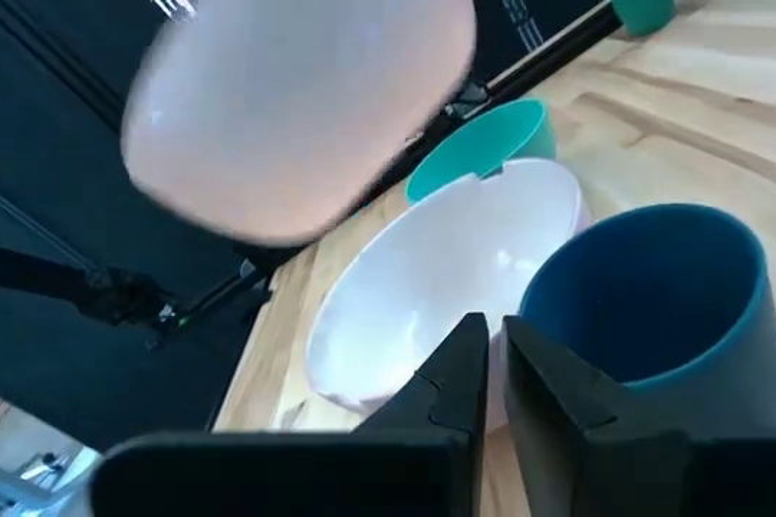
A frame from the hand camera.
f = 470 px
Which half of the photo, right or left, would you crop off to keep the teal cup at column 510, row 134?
left
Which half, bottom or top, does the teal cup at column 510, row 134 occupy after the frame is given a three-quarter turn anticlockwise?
bottom
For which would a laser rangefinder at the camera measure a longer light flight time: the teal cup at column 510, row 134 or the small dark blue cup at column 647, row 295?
the teal cup
